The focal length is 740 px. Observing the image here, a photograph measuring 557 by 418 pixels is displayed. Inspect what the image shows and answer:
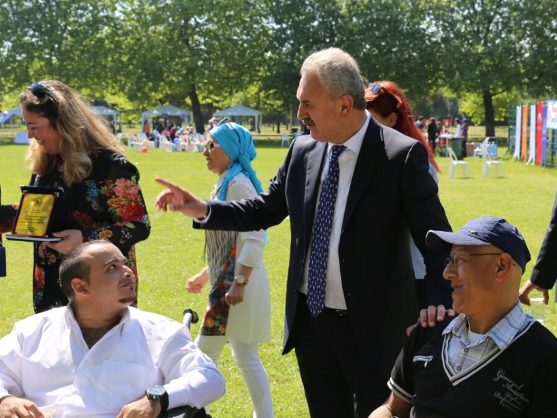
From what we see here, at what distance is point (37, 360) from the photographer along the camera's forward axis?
331cm

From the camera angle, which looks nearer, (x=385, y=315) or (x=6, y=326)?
(x=385, y=315)

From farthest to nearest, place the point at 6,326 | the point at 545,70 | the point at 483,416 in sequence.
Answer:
the point at 545,70 > the point at 6,326 > the point at 483,416

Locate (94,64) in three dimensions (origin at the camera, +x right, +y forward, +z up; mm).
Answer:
(-12622, 51915, 9941)

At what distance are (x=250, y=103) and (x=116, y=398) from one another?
6714 centimetres

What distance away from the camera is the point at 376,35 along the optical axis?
46.8 m

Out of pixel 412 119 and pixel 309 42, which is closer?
pixel 412 119

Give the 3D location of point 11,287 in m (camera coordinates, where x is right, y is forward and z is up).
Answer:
(-3.26, 9.34, -0.96)

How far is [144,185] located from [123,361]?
17832 millimetres

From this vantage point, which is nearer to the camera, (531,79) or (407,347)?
(407,347)

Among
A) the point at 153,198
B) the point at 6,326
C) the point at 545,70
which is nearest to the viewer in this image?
the point at 6,326

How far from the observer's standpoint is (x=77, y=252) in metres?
3.33

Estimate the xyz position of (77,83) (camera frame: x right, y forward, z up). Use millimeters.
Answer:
(-14040, 52929, 8782)

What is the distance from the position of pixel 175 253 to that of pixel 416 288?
786cm

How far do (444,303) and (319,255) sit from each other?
2.02 ft

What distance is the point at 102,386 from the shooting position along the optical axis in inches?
126

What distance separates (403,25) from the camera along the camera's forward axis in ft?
153

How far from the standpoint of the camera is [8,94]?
6040 cm

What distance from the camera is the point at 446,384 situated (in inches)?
99.9

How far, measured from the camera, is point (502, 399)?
239 centimetres

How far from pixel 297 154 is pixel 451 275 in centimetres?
117

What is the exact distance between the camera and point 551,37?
44.5 meters

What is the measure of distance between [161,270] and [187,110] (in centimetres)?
6139
